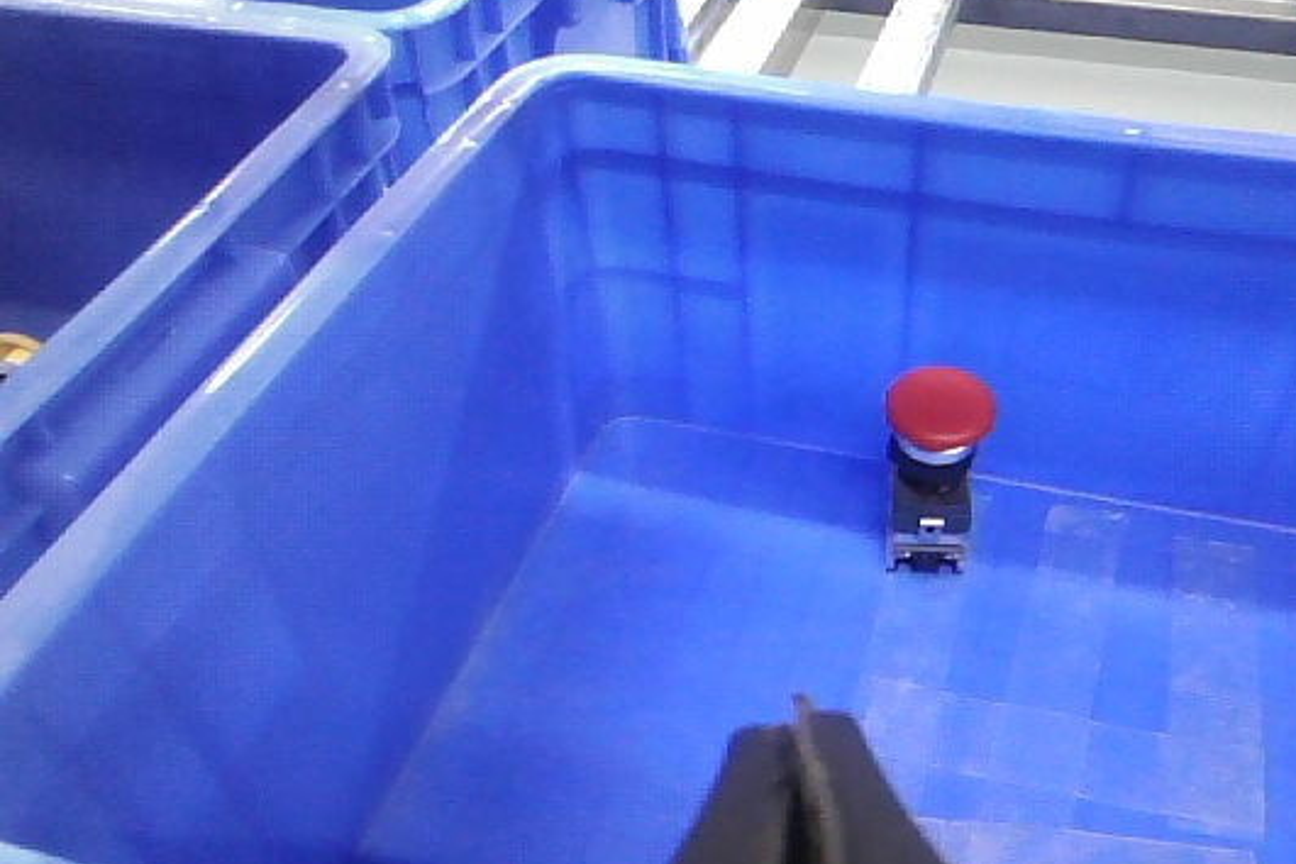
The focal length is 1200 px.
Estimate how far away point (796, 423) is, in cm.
50.3
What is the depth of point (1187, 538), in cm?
47.2
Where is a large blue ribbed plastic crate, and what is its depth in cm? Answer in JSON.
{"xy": [191, 142], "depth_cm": 49.3}
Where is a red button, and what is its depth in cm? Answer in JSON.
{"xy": [940, 406], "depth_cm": 41.8}
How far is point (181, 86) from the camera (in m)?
0.47
